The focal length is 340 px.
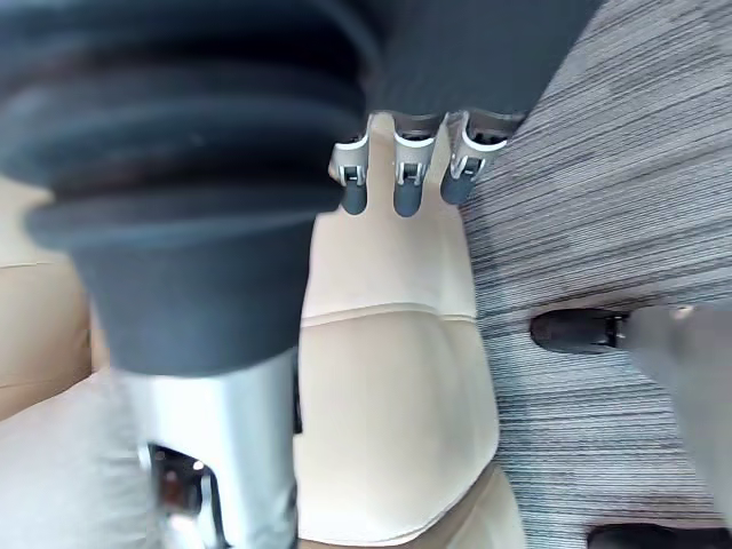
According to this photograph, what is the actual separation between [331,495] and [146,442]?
0.249 metres

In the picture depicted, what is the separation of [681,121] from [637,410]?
41.4 centimetres

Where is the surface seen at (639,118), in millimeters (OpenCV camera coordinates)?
(421, -250, 508)

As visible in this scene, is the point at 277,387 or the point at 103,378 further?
the point at 103,378

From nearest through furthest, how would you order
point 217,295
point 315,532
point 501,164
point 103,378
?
point 217,295 < point 315,532 < point 103,378 < point 501,164

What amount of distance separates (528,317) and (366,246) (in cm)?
37.5

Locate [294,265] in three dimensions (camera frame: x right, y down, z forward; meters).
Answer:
(-0.011, -0.004, 0.062)

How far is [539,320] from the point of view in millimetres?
534

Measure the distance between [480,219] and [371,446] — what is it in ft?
1.538

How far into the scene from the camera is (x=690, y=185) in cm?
46.9

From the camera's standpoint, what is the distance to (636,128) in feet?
1.668

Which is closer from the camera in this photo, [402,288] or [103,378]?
[402,288]

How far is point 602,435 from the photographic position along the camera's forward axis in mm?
504

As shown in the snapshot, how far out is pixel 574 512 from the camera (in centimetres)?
51.5

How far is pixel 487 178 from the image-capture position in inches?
24.19

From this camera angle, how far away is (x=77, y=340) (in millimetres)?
564

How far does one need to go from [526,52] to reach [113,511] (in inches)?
17.89

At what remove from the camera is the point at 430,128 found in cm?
11.9

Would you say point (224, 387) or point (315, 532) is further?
point (315, 532)

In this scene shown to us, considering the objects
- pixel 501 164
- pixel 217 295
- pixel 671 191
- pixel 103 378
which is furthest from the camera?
pixel 501 164

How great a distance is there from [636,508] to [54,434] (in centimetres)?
72.6

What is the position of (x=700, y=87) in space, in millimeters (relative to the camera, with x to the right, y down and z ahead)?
(486, -281, 473)

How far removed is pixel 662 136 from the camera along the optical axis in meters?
0.491
